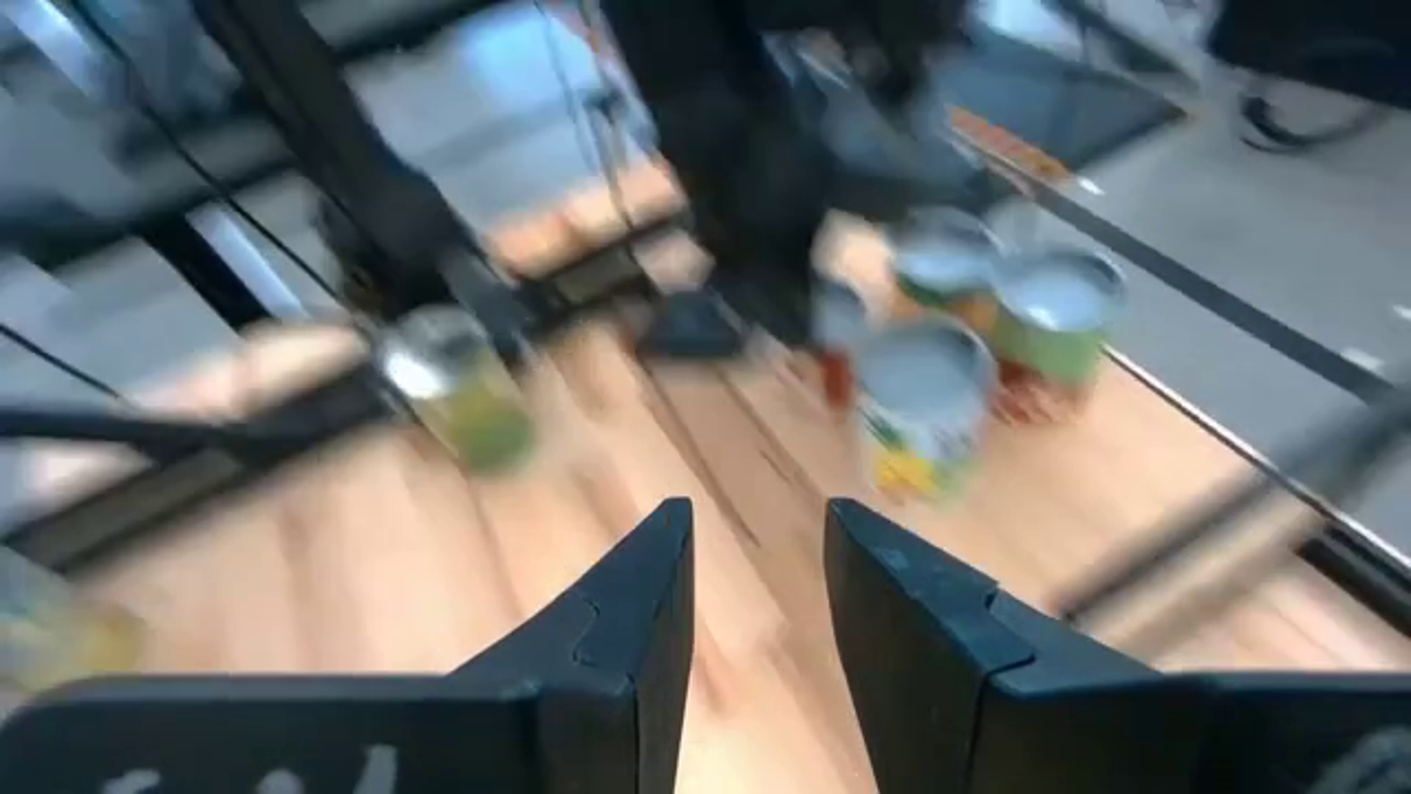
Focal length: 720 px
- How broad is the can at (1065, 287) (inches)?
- 2.1 in
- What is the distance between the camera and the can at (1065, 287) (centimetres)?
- 36.9 cm
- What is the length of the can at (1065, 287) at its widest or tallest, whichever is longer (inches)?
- 3.9 in
